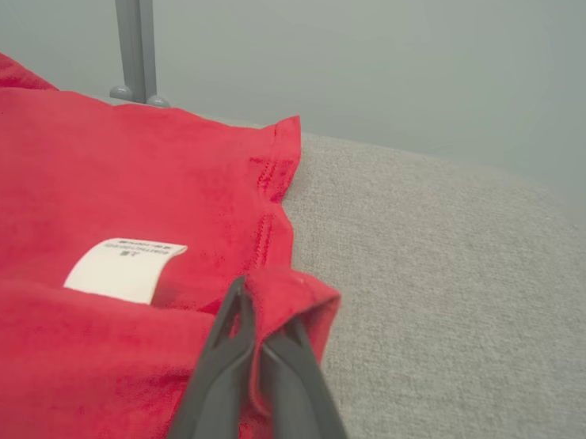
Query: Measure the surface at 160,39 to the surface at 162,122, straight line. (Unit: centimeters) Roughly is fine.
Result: Approx. 37 centimeters
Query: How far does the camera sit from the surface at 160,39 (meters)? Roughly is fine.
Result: Approx. 0.54 meters
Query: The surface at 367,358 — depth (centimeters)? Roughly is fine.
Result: Approx. 15 centimeters
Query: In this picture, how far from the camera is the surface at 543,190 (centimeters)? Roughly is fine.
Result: Approx. 32 centimeters
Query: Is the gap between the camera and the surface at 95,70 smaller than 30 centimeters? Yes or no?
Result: No
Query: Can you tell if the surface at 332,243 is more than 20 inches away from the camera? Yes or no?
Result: No
